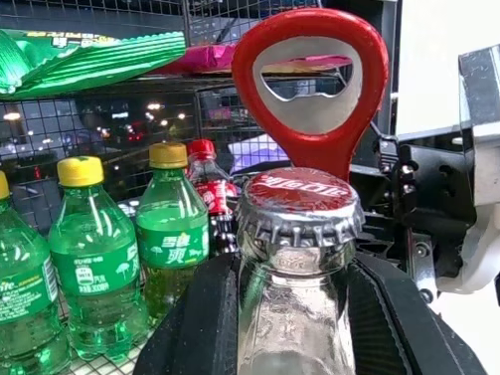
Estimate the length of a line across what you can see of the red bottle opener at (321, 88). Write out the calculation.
Actual size ≈ 4.2 cm
Endpoints: (235, 50), (375, 113)
Size in the image = √((375 - 235)² + (113 - 50)²) = 154 px
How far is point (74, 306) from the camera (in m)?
0.295
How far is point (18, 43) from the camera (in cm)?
14.3
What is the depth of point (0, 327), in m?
0.254
